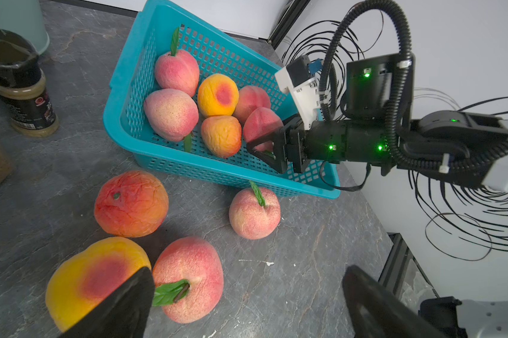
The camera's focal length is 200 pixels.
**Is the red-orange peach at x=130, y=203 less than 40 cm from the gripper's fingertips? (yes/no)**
yes

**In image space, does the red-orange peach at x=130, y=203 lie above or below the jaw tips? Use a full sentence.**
The red-orange peach at x=130, y=203 appears above the jaw tips in the picture.

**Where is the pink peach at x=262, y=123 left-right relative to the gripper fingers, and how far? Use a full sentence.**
The left/right gap between the gripper fingers and the pink peach at x=262, y=123 measures 2.5 cm right.

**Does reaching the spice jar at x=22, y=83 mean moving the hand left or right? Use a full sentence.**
Measured against the claw, the spice jar at x=22, y=83 lies left.

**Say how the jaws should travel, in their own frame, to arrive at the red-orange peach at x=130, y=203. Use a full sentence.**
The TCP reaches the red-orange peach at x=130, y=203 after a tool-frame translation of 11.9 cm left, 4.0 cm down and 10.1 cm forward.

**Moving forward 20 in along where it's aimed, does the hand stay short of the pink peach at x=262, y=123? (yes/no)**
no

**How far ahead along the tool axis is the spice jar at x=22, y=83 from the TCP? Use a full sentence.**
The spice jar at x=22, y=83 lies ahead of the gripper tips, along the gripper axis, by 12.9 cm.

